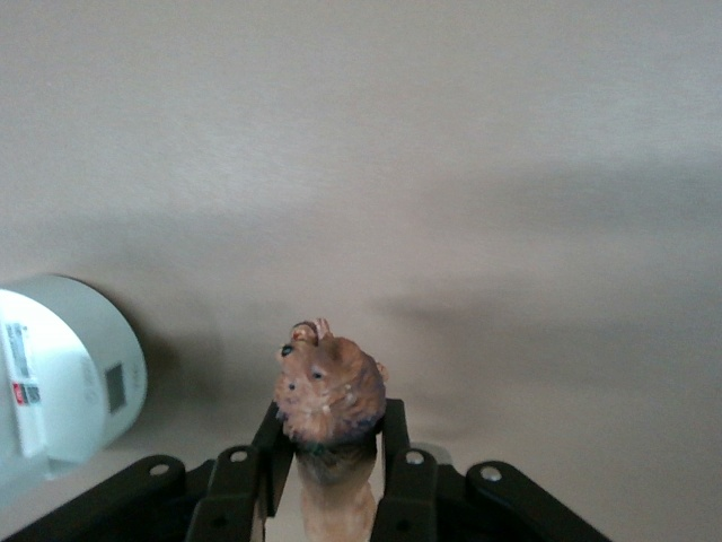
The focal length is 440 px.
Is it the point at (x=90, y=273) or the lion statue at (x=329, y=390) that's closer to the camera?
The lion statue at (x=329, y=390).
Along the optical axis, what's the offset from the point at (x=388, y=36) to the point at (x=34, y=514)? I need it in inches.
4.0 inches.
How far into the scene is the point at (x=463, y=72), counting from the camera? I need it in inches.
8.3 inches.
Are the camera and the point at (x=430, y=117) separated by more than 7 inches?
Yep.
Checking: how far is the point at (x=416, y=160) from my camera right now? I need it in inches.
8.8 inches.
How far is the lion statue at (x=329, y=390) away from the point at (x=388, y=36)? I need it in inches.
6.9 inches.
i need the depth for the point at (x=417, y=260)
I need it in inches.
9.2 inches.
